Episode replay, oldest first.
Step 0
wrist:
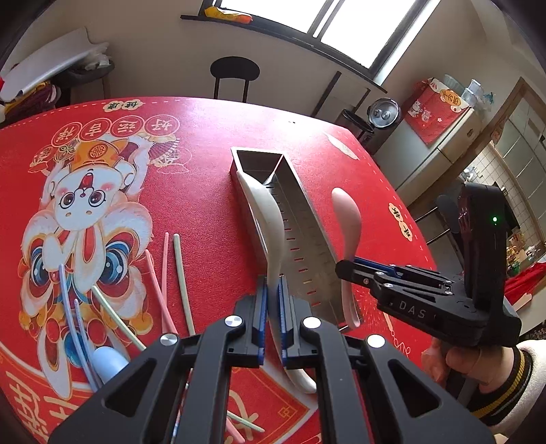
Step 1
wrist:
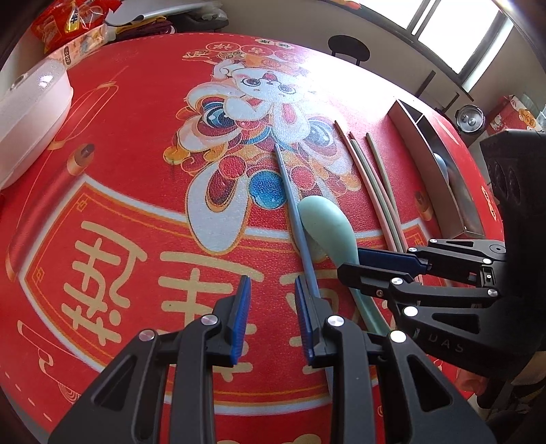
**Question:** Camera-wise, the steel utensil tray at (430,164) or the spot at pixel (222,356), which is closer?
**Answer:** the spot at pixel (222,356)

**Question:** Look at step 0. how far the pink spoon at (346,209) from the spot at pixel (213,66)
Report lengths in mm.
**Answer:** about 899 mm

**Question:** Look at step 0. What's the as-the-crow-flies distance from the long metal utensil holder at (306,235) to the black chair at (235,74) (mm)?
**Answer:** about 874 mm

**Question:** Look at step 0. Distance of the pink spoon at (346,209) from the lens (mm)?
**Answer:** about 185 mm

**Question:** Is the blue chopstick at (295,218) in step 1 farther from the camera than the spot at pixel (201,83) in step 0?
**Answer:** nope

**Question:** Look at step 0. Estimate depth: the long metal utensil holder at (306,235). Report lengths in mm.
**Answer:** about 300 mm

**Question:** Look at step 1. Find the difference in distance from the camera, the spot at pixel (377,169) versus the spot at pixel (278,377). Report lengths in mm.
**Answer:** about 112 mm

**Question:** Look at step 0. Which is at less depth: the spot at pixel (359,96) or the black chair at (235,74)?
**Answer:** the black chair at (235,74)

